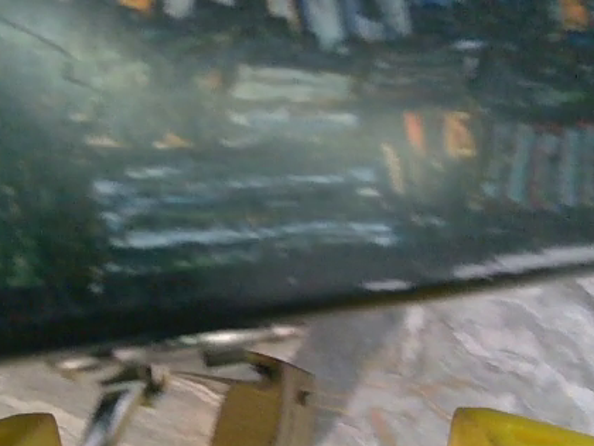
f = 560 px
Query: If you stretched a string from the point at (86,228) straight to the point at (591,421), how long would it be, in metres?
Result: 0.17 m.
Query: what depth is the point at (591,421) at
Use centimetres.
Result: 17 cm.
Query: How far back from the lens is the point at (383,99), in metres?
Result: 0.05 m.
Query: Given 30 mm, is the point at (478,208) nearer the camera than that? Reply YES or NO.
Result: NO.
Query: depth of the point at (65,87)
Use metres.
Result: 0.04 m.
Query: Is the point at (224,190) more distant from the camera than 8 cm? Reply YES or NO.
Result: NO.
